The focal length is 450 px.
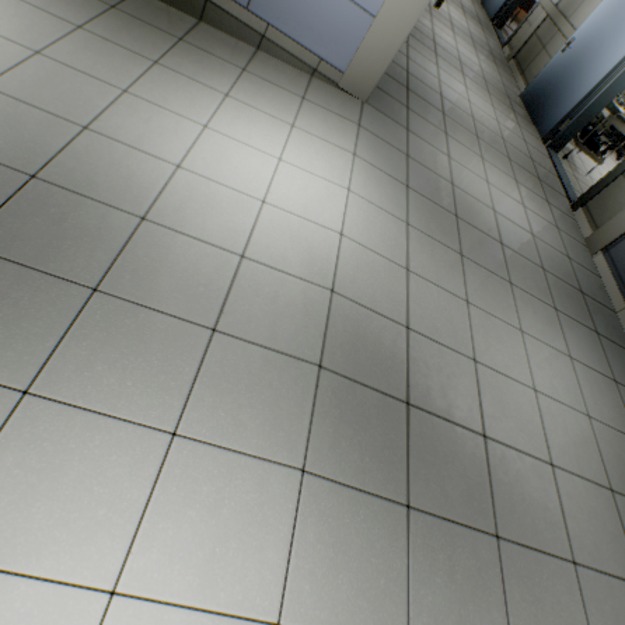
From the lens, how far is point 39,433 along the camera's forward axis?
1514mm

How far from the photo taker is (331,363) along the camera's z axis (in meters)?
2.12

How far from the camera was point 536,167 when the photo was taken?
5.61 meters

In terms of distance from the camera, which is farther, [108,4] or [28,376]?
[108,4]

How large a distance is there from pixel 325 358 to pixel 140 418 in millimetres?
843

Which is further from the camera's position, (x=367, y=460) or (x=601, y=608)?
(x=601, y=608)

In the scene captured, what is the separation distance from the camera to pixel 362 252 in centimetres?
274

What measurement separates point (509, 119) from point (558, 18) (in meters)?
3.06

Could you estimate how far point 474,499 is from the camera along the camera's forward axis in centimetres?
206

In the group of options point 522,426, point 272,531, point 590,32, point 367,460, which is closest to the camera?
point 272,531

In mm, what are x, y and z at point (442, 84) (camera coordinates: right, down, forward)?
(1663, -2902, 5622)

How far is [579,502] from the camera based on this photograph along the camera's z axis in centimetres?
239

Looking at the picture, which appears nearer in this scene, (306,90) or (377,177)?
(377,177)

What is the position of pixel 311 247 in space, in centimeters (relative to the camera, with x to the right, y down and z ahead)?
(0, -37, 257)

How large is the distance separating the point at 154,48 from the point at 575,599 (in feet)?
13.7

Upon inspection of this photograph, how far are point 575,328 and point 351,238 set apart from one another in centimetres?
216

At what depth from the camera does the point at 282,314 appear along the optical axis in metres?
2.19

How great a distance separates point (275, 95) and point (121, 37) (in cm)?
111

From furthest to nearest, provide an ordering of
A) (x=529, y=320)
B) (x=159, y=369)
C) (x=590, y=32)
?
(x=590, y=32)
(x=529, y=320)
(x=159, y=369)

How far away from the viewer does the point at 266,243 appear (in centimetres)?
246

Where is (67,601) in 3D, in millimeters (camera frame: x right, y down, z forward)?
(-672, 800, 1282)

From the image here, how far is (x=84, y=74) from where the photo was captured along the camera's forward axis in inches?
109

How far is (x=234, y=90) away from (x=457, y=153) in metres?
2.37
